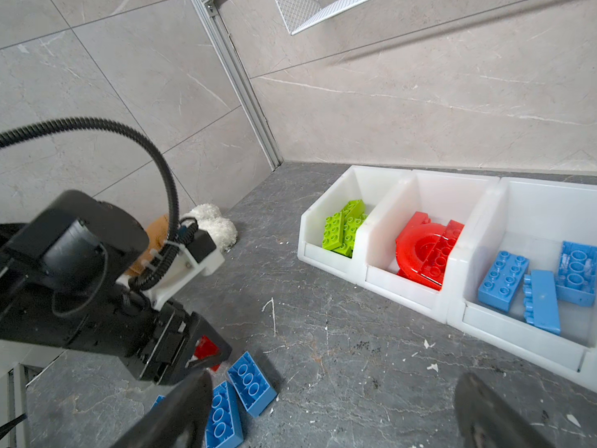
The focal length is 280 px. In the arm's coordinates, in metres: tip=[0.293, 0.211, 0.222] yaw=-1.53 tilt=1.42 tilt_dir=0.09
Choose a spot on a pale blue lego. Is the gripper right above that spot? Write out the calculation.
Pale blue lego: at (508, 269)
Spot straight below the gripper: below the picture
Offset right in the picture: about 0.153 m
Offset up in the picture: about 0.176 m
Picture right, in the arm's axes = (cos(yaw), sin(yaw)) = (cos(-1.53), sin(-1.53)) = (0.041, -0.999)
Picture up, in the arm's axes = (-sin(yaw), cos(yaw)) = (0.999, 0.041)
Move = offset right * picture right + offset up * picture up = 0.153 * (0.041, -0.999) + 0.176 * (0.999, 0.041) = (0.182, -0.146) m
Goal = tip + move = (0.293, 0.211) + (0.182, -0.146) = (0.475, 0.065) m
Distance to move = sqrt(0.182^2 + (-0.146)^2) = 0.233 m
Lined up (within 0.02 m)? 0.233 >= 0.02, so no
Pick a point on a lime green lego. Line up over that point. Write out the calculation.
Lime green lego: at (336, 221)
Spot straight below the gripper: below the picture
Offset right in the picture: about -0.040 m
Offset up in the picture: about 0.313 m
Picture right, in the arm's axes = (cos(yaw), sin(yaw)) = (cos(-1.53), sin(-1.53)) = (0.041, -0.999)
Picture up, in the arm's axes = (-sin(yaw), cos(yaw)) = (0.999, 0.041)
Move = offset right * picture right + offset up * picture up = -0.040 * (0.041, -0.999) + 0.313 * (0.999, 0.041) = (0.311, 0.053) m
Goal = tip + move = (0.293, 0.211) + (0.311, 0.053) = (0.604, 0.264) m
Distance to move = sqrt(0.311^2 + 0.053^2) = 0.315 m
Already lined up (within 0.02 m)? 0.315 >= 0.02, so no
